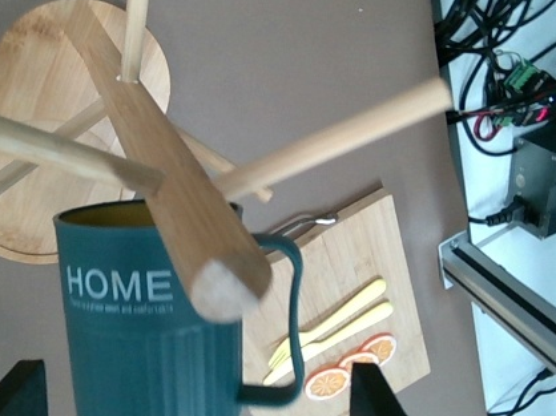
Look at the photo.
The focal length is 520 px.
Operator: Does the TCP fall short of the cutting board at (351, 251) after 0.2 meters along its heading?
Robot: yes
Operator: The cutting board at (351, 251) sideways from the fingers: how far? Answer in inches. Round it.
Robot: right by 5 inches
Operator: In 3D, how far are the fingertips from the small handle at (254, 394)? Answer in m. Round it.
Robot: 0.07 meters
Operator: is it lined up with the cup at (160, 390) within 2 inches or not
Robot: yes
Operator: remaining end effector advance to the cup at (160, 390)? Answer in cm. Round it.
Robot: 3 centimeters
